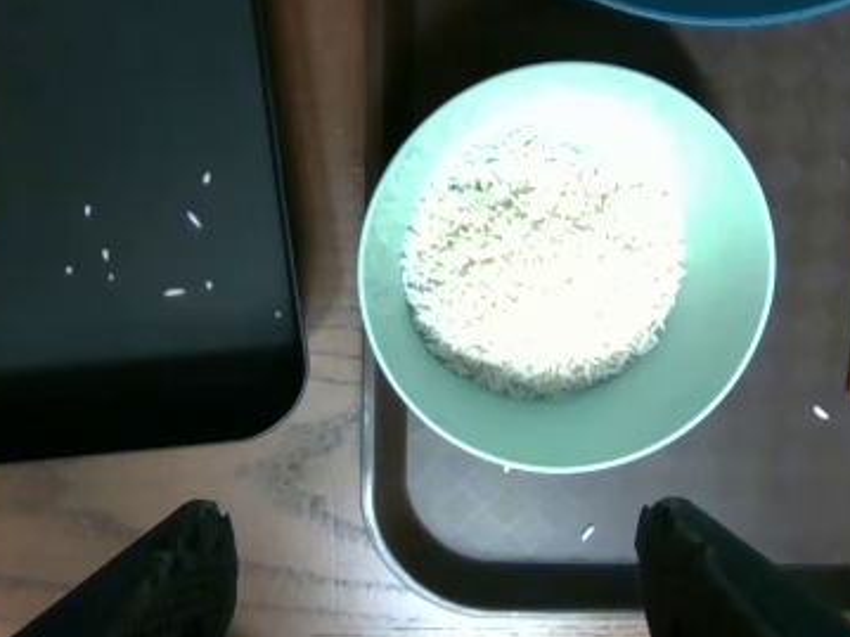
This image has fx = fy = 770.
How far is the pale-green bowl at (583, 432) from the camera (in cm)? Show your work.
Actual span ~ 12.0 cm
Edges: (474, 450), (658, 82)
Span in pixels = sqrt((658 - 474)**2 + (450 - 82)**2) = 411 px
Depth = focal length * actual span / span in pixels = 770 * 12.0 / 411 = 22.5 cm
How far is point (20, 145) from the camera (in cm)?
25.4
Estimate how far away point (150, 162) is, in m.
0.26
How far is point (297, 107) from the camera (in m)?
0.26
